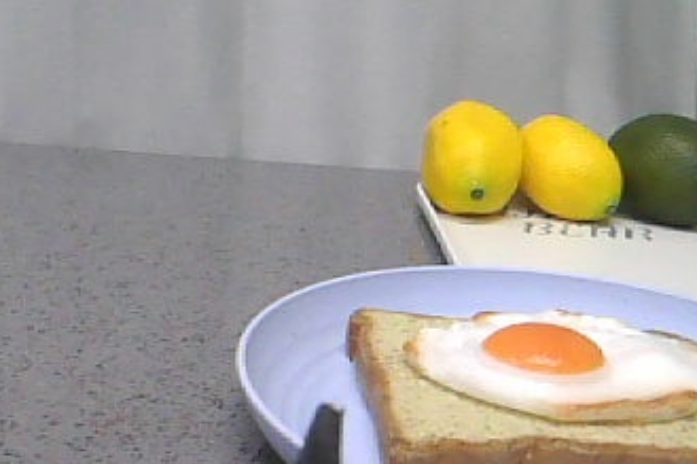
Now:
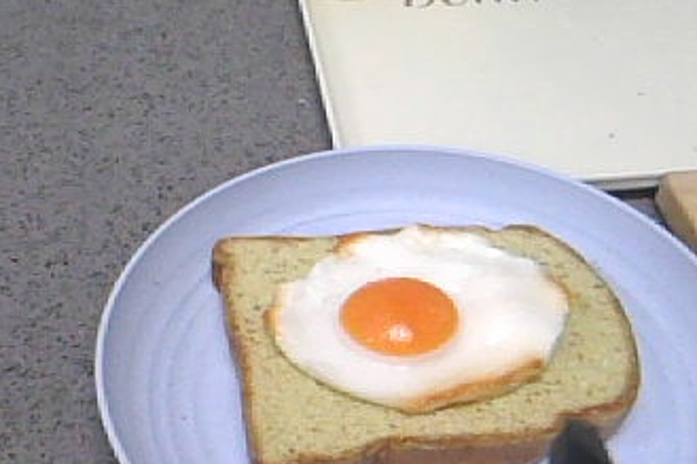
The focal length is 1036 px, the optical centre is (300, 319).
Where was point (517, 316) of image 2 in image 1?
[668, 363]
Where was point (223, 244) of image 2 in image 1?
[362, 311]
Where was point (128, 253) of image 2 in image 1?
hidden
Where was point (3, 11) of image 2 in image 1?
[159, 207]
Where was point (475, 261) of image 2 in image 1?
[617, 333]
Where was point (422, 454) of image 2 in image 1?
out of view
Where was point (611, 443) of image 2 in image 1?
out of view
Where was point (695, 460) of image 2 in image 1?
out of view
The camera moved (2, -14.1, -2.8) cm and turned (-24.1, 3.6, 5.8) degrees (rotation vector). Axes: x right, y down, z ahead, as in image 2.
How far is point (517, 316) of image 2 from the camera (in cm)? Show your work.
Same point in image 1: (668, 363)
Lens distortion: small
Without the rotation = (668, 363) rotated by (24.1, -3.6, -5.8) degrees = (602, -126)
Shift in y = -126 - 316 = -442 px
Pixels from centre = -126 - 319 = -445 px
Depth = (focal length * move down - pixels from centre * move ahead) / shift = (1036 * (-14.1) - (-445) * (-2.8)) / (-442) = (-14607.6 - 1246) / (-442) = -15853.6 / (-442) = 35.9 cm
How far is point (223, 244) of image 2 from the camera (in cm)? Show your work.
Same point in image 1: (362, 311)
Lens distortion: small
Without the rotation = (362, 311) rotated by (24.1, -3.6, -5.8) degrees = (274, -157)
Shift in y = -157 - 244 = -401 px
Pixels from centre = -157 - 319 = -476 px
Depth = (focal length * move down - pixels from centre * move ahead) / shift = (1036 * (-14.1) - (-476) * (-2.8)) / (-401) = (-14607.6 - 1332.8) / (-401) = -15940.4 / (-401) = 39.8 cm
